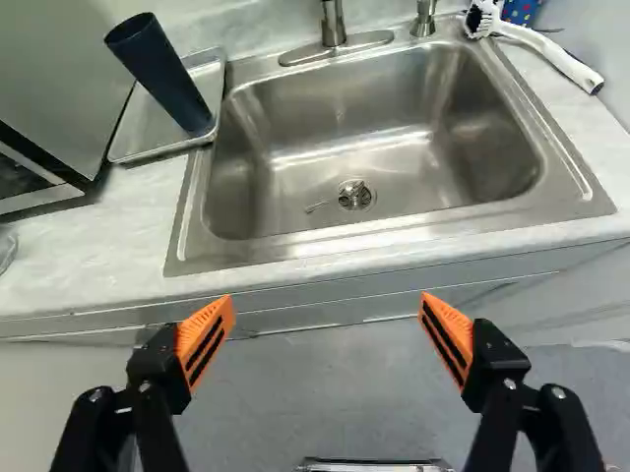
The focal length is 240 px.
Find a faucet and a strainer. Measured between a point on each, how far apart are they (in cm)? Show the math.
Faucet: pixel (333, 25), depth: about 46.9 cm
Strainer: pixel (355, 195), depth: about 61.9 cm
Difference in the image plane: about 32.0 cm
Depth difference = 61.9 - 46.9 = 15.0 cm
Total distance = sqrt(difference in the image plane^2 + depth difference^2) = sqrt(32.0^2 + 15.0^2) = 35.3 cm
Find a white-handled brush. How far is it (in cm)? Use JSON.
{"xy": [555, 61], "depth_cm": 39.4}
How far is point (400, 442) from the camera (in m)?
0.872
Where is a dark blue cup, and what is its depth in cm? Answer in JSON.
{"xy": [164, 80], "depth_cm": 39.3}
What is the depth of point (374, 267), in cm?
32.2
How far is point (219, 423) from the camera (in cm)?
96.9
